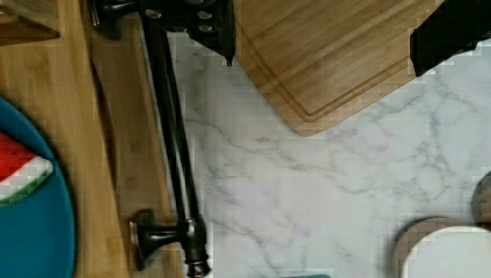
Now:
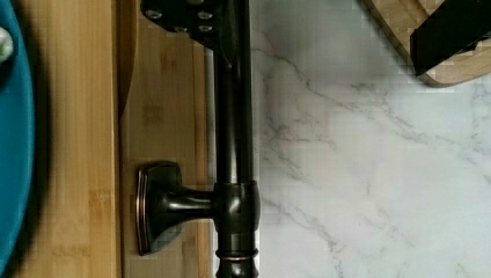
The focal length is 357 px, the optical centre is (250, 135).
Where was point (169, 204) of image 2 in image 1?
[151, 237]
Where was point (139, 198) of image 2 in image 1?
[133, 237]
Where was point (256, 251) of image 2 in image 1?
[209, 256]
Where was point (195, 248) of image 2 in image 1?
[169, 261]
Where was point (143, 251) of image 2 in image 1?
[140, 268]
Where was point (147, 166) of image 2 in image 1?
[134, 217]
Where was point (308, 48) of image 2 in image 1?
[226, 117]
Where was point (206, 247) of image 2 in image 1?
[178, 259]
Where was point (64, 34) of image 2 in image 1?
[77, 152]
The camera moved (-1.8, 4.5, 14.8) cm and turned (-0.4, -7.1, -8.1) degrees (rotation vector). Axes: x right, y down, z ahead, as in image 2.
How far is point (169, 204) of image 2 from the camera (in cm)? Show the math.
Match in image 1: (151, 237)
Lens distortion: small
Without the rotation = (151, 237) rotated by (0.4, 7.1, 8.1) degrees = (185, 220)
Disparity in x = 185 − 169 = 16 px
Pixels from centre = 185 − 250 = -65 px
Depth = (focal length × move right − pixels from centre × move ahead) / disparity = (357 × (-1.8) − (-65) × 14.8) / 16 = (-642.6 − (-962)) / 16 = 319.4 / 16 = 20.0 cm
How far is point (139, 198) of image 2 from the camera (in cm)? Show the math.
Match in image 1: (133, 237)
Lens distortion: small
Without the rotation = (133, 237) rotated by (0.4, 7.1, 8.1) degrees = (168, 217)
Disparity in x = 168 − 139 = 29 px
Pixels from centre = 168 − 250 = -82 px
Depth = (focal length × move right − pixels from centre × move ahead) / disparity = (357 × (-1.8) − (-82) × 14.8) / 29 = (-642.6 − (-1213.6)) / 29 = 571 / 29 = 19.7 cm
